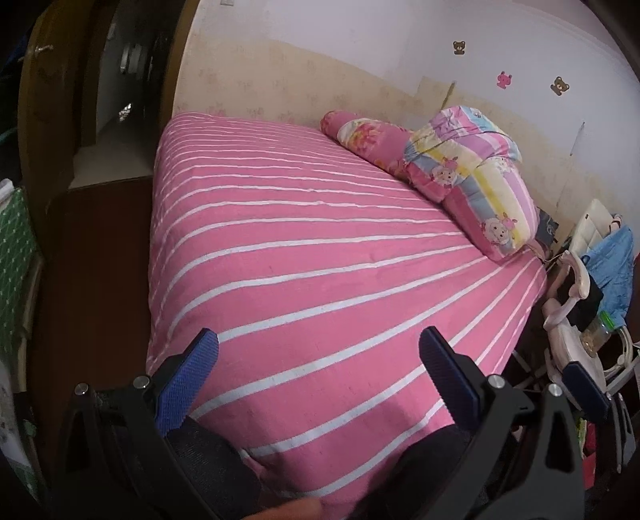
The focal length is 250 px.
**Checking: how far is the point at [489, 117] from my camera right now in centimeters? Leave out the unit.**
142

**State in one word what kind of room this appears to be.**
Bedroom

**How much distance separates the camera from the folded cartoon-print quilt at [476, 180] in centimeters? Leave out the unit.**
69

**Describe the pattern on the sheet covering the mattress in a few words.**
White stripes on pink

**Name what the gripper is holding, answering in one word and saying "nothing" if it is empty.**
Nothing

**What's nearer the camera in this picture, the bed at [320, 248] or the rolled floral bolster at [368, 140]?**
bed

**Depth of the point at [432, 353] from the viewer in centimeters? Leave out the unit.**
10

